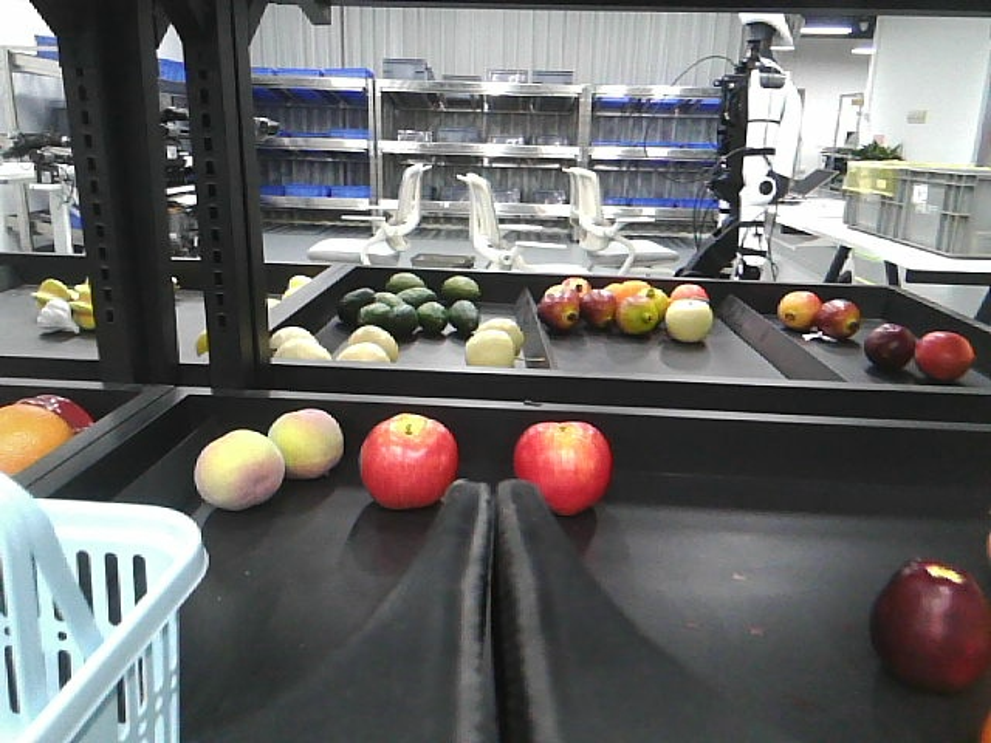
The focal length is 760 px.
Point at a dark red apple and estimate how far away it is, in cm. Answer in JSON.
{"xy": [931, 615], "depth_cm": 50.2}
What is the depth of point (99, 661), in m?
0.315
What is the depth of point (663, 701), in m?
0.064
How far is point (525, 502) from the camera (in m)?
0.108
